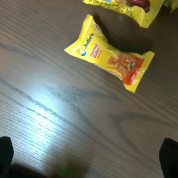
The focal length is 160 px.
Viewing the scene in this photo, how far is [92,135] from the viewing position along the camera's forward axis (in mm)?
279

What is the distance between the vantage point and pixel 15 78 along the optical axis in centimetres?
26.3

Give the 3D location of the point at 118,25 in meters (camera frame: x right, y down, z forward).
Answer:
(0.045, -0.099, 0.252)

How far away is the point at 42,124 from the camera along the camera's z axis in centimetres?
27.6

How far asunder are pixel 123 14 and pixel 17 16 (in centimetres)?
16.7

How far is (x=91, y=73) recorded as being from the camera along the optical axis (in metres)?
0.263

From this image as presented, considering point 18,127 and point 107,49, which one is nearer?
point 107,49

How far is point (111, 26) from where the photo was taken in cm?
25.2

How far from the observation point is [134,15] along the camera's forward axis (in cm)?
22.4

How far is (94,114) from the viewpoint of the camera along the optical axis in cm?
27.3

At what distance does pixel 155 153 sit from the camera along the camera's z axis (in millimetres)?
285

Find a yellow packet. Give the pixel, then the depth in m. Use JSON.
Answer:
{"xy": [110, 59], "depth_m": 0.224}

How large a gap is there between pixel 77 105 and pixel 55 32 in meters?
0.124

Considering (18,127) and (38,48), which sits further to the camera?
(18,127)

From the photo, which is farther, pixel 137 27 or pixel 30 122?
pixel 30 122

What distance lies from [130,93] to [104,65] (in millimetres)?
71

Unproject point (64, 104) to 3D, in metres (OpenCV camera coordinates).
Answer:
(-0.041, 0.026, 0.271)

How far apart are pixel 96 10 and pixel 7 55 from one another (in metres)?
0.160
